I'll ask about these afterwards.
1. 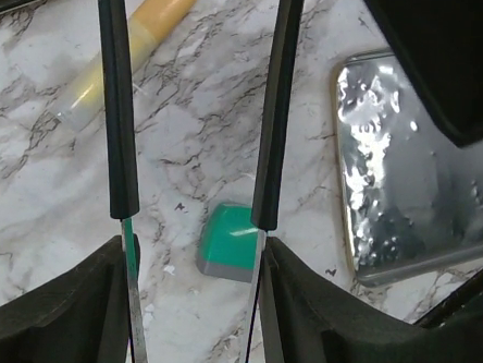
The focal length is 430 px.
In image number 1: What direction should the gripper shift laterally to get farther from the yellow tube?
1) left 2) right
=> 2)
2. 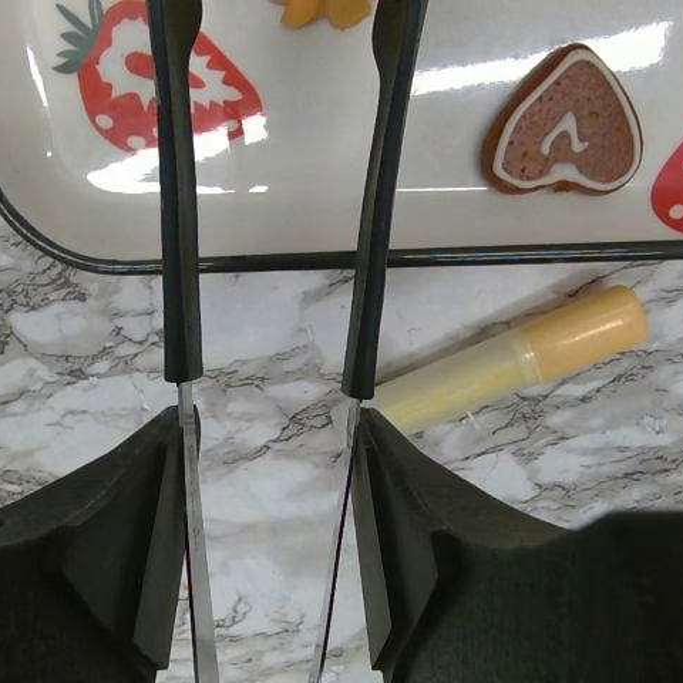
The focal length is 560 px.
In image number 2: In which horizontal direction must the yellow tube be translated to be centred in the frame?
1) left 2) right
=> 1)
